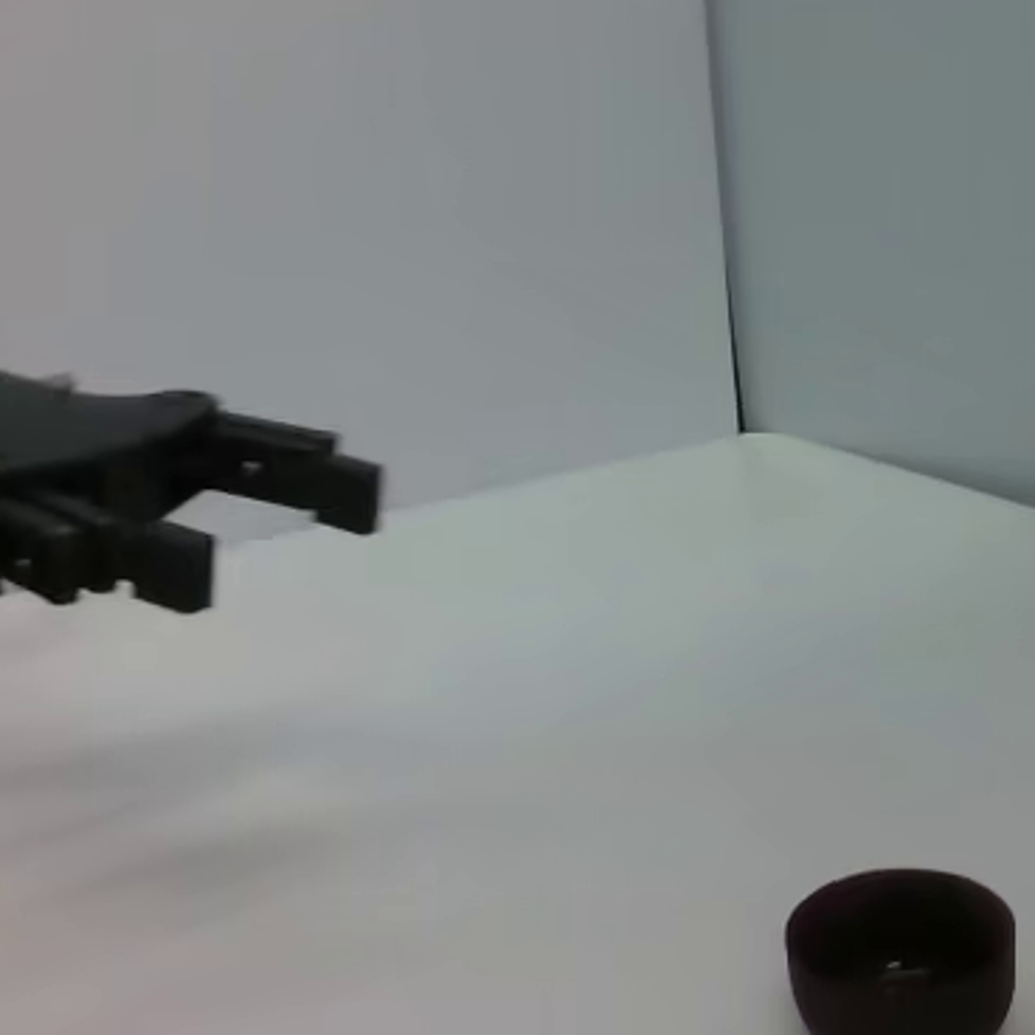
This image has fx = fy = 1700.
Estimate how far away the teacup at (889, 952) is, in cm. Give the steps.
True size ≈ 4.9 cm
Opposite edges: (788, 952), (1013, 952)
Size in pixels = 1013 - 788 = 225 px
Depth = focal length · true size / size in pixels = 1700 · 4.9 / 225 = 37.0 cm
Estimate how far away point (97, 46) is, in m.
0.781
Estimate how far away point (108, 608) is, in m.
0.755
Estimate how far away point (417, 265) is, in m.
0.873
